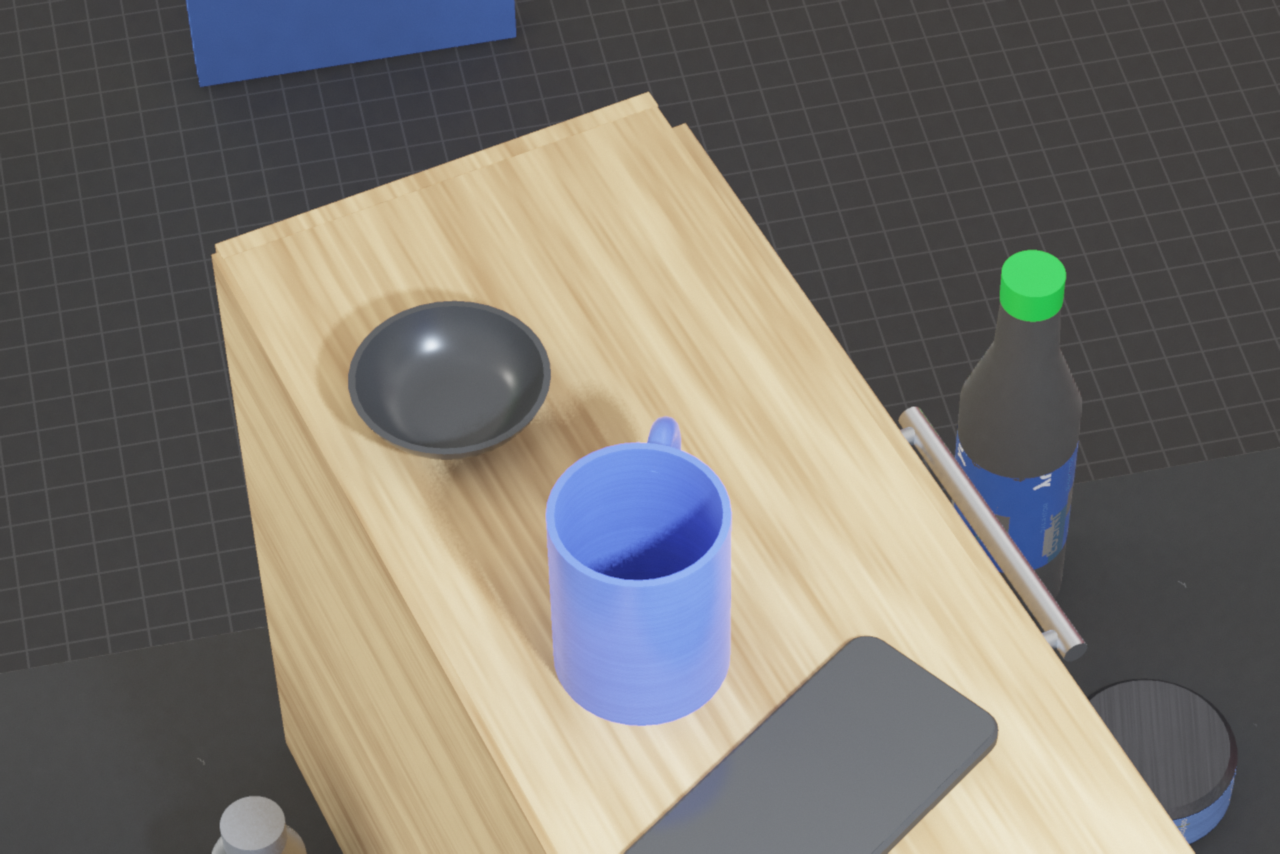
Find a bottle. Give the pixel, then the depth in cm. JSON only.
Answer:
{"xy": [1024, 419], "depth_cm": 177.3}

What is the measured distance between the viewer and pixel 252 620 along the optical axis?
121.10 inches

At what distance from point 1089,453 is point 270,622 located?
60.26 inches

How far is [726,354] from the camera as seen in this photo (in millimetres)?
1528

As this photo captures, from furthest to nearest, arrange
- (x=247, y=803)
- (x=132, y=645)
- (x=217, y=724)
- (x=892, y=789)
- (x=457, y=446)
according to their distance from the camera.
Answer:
(x=132, y=645)
(x=217, y=724)
(x=247, y=803)
(x=457, y=446)
(x=892, y=789)

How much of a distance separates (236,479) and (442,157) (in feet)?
1.38

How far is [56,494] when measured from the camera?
3.17 metres

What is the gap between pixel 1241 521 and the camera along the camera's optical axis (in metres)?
1.93

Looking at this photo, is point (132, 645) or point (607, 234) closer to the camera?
point (607, 234)

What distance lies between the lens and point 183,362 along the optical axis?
128.49 inches

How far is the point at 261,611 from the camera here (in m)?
3.08

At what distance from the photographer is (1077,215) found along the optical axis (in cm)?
336.4

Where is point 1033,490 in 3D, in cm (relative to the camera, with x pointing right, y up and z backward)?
(19.4, -3.1, -180.6)

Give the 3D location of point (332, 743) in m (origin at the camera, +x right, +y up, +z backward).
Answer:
(-0.144, -0.148, -1.718)

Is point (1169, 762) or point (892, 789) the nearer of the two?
point (892, 789)

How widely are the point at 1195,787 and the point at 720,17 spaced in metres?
1.86

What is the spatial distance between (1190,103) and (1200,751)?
5.731ft

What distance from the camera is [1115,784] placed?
138.5 centimetres
